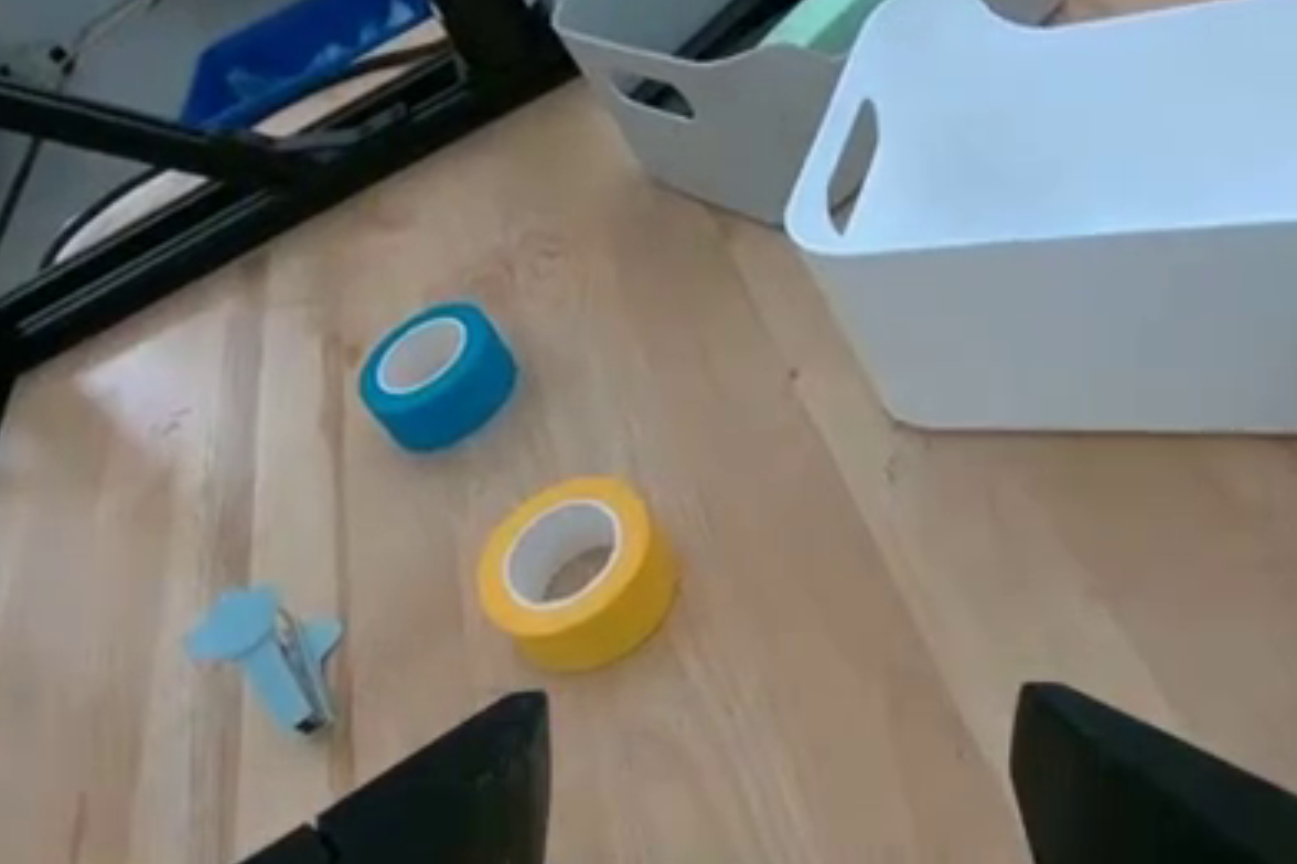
Let's figure out how wide the yellow tape roll is. Give it in mm. Roughly is fine.
58
